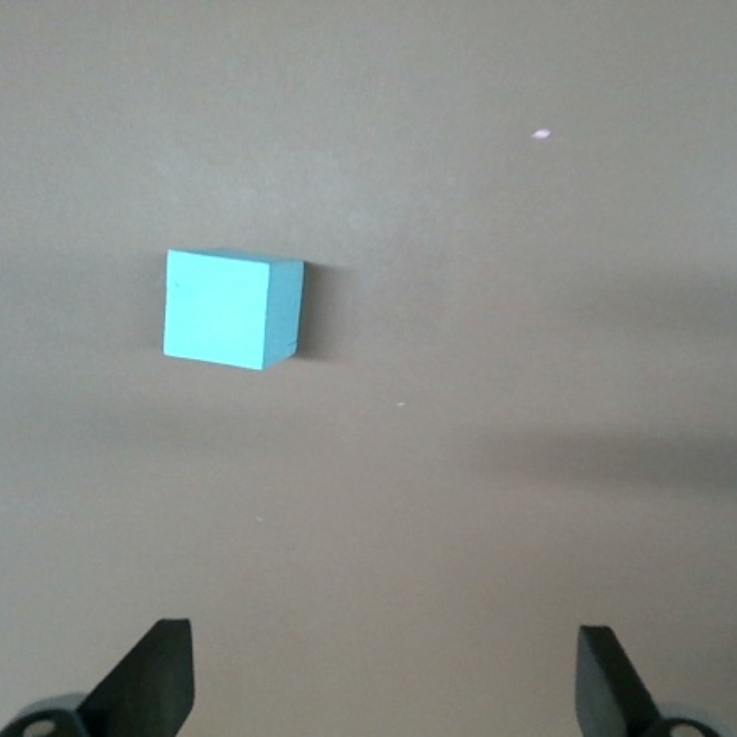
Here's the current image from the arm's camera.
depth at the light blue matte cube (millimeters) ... 356
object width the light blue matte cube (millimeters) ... 77
